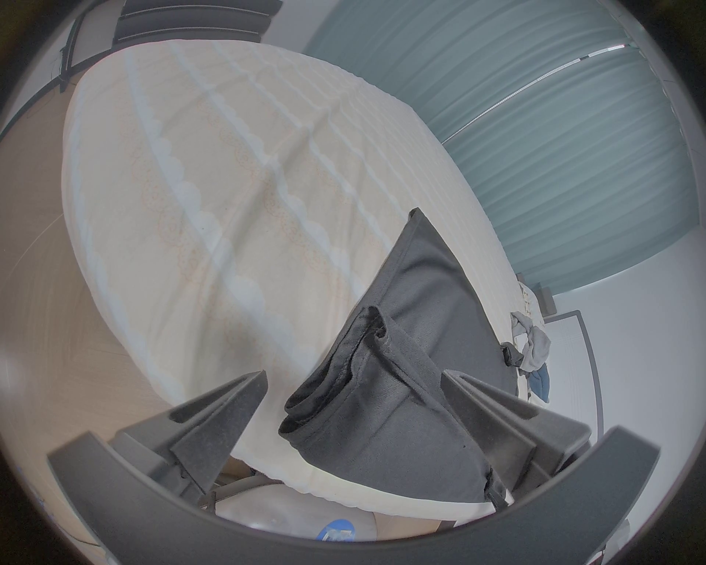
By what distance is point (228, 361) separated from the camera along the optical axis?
9.0 centimetres

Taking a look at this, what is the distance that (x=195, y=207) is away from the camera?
0.096 metres

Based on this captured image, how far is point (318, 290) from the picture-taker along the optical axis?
14.0 centimetres

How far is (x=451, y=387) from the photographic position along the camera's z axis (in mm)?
79

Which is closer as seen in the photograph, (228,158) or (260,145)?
(228,158)

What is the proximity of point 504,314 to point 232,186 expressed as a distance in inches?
28.93

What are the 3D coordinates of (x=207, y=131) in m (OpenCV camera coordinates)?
(-0.123, -0.130, 0.109)

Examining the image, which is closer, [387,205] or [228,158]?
[228,158]

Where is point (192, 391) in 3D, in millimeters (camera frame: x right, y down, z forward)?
(-86, 59, 75)

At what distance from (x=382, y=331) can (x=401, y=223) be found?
16.0 centimetres

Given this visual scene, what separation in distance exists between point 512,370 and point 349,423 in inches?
22.08

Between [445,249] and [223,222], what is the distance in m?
0.294

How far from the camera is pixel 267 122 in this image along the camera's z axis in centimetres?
15.4

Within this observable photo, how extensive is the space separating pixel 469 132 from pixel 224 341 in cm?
170.1

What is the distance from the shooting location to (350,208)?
19.1cm

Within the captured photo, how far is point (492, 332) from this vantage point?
0.357m

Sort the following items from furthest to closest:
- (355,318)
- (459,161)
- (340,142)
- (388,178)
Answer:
(459,161), (388,178), (340,142), (355,318)

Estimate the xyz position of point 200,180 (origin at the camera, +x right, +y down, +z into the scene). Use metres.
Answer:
(-0.106, -0.072, 0.101)

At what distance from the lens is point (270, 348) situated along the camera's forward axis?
0.106 m

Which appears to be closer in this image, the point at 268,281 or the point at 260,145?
the point at 268,281

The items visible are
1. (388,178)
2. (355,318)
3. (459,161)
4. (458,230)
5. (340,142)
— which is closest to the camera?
(355,318)

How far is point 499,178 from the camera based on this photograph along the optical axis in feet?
3.538

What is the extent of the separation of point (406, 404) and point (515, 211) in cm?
172.0
